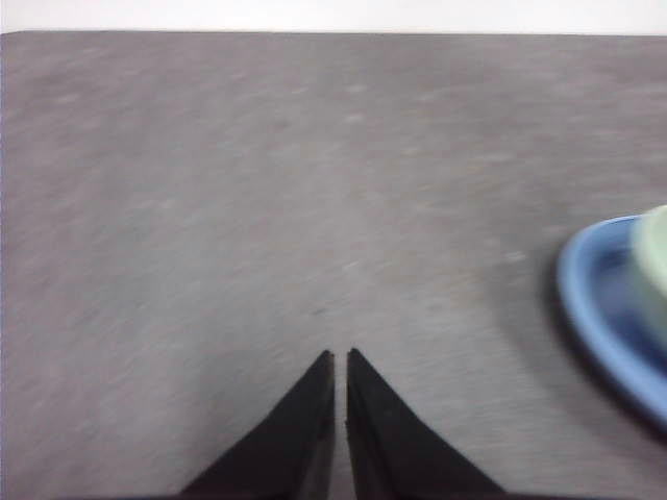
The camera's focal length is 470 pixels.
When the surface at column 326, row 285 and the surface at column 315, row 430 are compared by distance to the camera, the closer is the surface at column 315, row 430.
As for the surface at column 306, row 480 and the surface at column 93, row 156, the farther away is the surface at column 93, row 156.
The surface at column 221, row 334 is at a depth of 27.1 centimetres.
